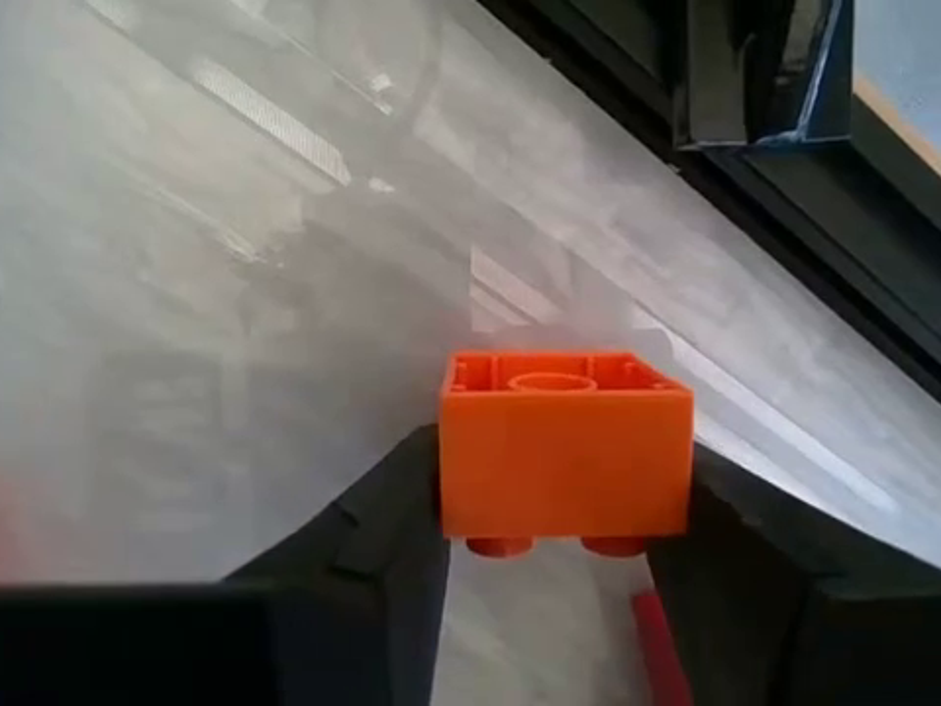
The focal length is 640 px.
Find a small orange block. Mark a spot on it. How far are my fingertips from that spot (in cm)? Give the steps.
Where the fingertips would meet: at (534, 459), depth: about 10.9 cm
Small orange block: at (567, 446), depth: about 8.4 cm
Ahead = object depth - fingertip depth = 8.4 - 10.9 = -2.5 cm
Right of the fingertips: about 0.2 cm
Down from the fingertips: about -0.6 cm
Total distance = sqrt(ahead^2 + right^2 + down^2) = sqrt((-2.5)^2 + 0.2^2 + (-0.6)^2) = 2.6 cm
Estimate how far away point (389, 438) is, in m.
0.110
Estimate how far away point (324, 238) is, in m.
0.104
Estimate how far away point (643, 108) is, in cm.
10.4
